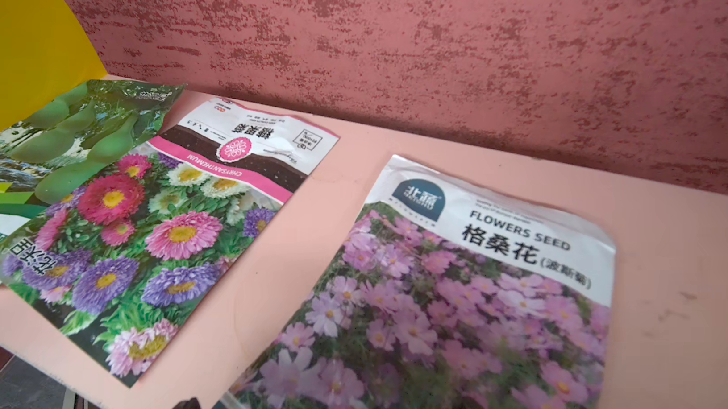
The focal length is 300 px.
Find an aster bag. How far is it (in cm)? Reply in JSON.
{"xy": [115, 262], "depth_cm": 14.7}
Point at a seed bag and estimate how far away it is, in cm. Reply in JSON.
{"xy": [461, 295], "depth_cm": 12.7}
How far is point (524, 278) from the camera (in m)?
0.131
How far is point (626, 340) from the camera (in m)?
0.118
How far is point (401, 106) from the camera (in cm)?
34.7
